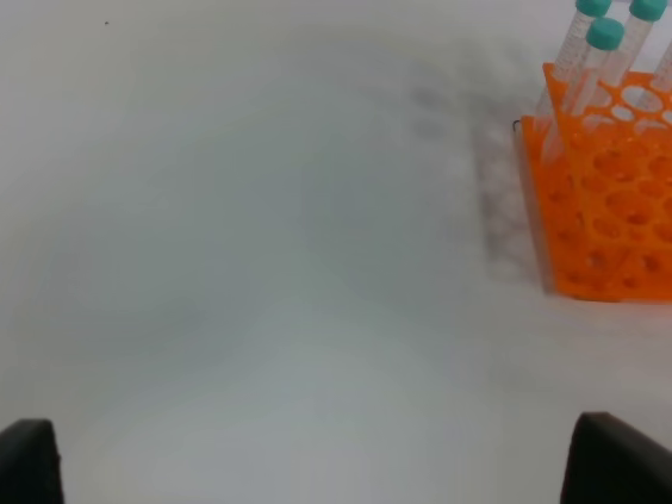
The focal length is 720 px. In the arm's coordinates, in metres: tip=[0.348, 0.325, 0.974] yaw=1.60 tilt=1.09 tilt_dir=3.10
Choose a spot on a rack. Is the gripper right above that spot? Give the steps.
Rack: at (614, 204)
Going straight down, the gripper lands: below the picture
Error right in the picture ≈ 0.212 m
Error up in the picture ≈ 0.260 m
Picture right, in the arm's axes = (cos(yaw), sin(yaw)) = (cos(1.60), sin(1.60)) = (-0.029, 1.000)
Picture up, in the arm's axes = (-sin(yaw), cos(yaw)) = (-1.000, -0.029)
Move = error right · picture right + error up · picture up = 0.212 · (-0.029, 1.000) + 0.260 · (-1.000, -0.029) = (-0.266, 0.204) m
Goal = tip + move = (0.348, 0.325) + (-0.266, 0.204) = (0.082, 0.529) m
Length of the move = √((-0.266)² + 0.204²) = 0.335 m
Lined up (within 0.02 m)? 0.335 ≥ 0.02, so no
